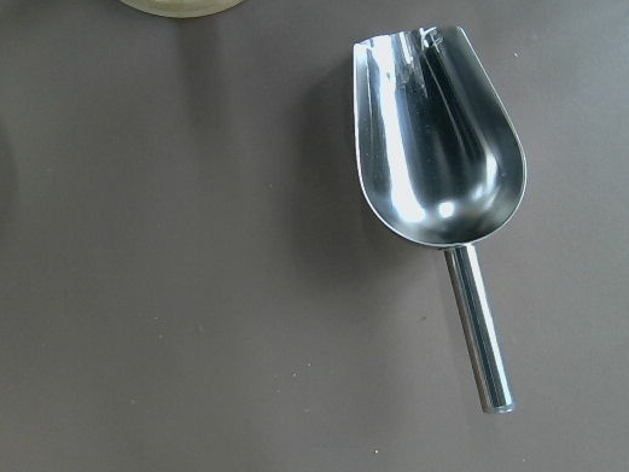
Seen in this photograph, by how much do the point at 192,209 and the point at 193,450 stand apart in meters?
0.152

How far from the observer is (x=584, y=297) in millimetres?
359

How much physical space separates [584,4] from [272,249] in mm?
264

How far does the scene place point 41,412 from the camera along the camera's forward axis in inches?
13.91

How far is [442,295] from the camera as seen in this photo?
14.11 inches

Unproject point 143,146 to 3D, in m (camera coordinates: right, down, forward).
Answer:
(-0.109, -0.057, 0.358)

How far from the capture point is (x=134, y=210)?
357 mm

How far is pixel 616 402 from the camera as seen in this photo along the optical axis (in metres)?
0.357

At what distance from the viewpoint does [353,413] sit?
0.356 m

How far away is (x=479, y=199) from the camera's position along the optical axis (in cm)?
32.7

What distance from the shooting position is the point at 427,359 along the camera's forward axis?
0.357 meters

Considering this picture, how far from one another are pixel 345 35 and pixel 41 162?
0.210 m

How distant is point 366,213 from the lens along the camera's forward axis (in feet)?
1.178

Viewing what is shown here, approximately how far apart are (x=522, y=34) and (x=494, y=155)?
99 mm

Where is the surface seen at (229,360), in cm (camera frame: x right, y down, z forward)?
(-5.3, 7.9, 35.6)

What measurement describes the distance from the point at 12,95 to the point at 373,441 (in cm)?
31.7

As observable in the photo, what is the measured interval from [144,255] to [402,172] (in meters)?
0.170

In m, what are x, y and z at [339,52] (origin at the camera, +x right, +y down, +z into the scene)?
(0.017, -0.120, 0.361)
